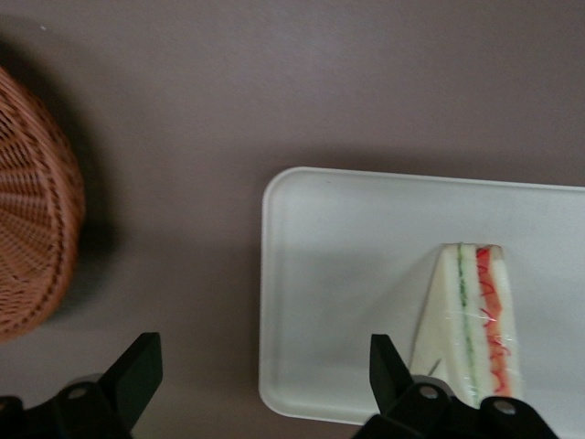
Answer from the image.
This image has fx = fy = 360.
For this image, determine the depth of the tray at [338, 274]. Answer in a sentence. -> In camera coordinates, the tray at [338, 274] has a depth of 12.8 in.
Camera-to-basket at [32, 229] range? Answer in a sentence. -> In camera coordinates, the basket at [32, 229] has a depth of 12.8 in.
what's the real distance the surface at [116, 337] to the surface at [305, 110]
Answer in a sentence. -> The Euclidean distance from the surface at [116, 337] to the surface at [305, 110] measures 12.0 in.
